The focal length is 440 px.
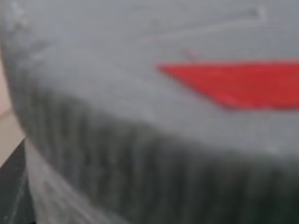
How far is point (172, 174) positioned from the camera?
0.163 ft

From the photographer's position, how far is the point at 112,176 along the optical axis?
0.054 m

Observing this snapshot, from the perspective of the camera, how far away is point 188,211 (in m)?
0.053

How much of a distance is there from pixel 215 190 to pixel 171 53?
17 mm

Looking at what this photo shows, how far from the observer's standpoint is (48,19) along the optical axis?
5.6 cm

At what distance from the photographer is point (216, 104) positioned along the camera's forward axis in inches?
1.94

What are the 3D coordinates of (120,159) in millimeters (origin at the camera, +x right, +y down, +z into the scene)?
(-3, 5, 51)

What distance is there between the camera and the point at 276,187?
1.88 inches

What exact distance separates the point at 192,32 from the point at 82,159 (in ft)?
0.069

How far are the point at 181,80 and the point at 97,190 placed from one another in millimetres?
18

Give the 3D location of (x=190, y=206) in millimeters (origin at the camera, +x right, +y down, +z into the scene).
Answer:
(5, 11, 52)

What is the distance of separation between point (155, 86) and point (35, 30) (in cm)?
1.8

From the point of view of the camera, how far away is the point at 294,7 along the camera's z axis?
6.0 centimetres

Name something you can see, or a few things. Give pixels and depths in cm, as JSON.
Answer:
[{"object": "grey lid", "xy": [249, 58], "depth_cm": 5.3}]

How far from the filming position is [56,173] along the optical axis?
62mm
